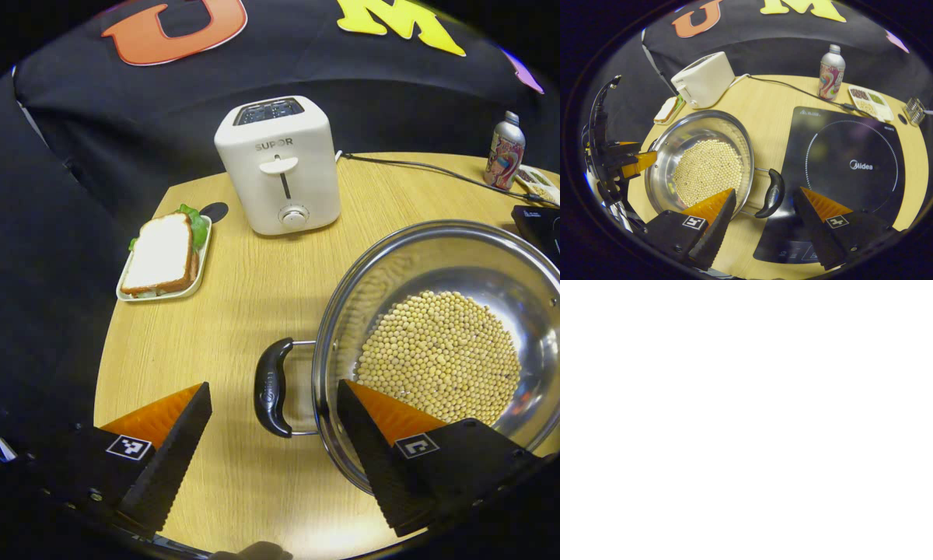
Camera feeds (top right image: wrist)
> For my depth test, please say which of the induction cooktop at (848, 171) and the point at (847, 210) is the farther object.
The induction cooktop at (848, 171)
> What's the camera's distance to the point at (823, 75)? Give it in meters.
0.245 meters
> Where along the depth axis is the point at (679, 183), counting from the camera? Give it in meters.
0.244 meters
